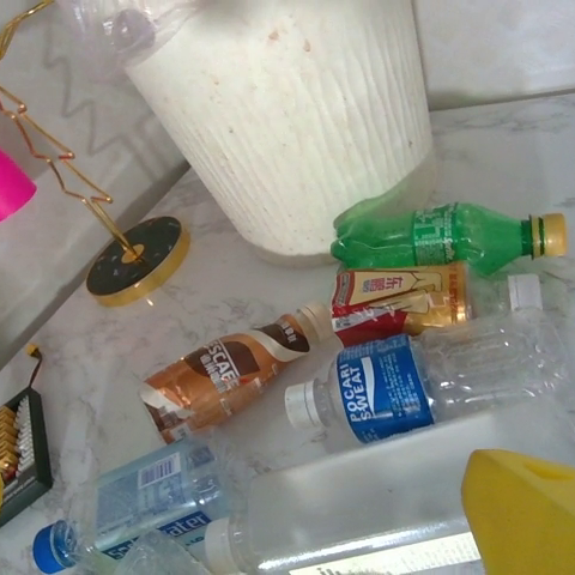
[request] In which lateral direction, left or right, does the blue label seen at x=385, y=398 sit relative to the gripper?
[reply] right
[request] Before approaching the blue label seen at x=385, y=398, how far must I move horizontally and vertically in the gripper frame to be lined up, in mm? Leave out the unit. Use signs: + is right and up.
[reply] (88, -97)
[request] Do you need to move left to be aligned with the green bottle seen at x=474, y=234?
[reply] no
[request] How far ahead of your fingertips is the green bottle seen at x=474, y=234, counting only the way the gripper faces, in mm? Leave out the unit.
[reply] 250
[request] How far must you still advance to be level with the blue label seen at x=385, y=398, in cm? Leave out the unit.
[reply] 15.2
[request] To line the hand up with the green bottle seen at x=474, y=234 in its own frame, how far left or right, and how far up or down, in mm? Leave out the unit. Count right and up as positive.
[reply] (171, -29)
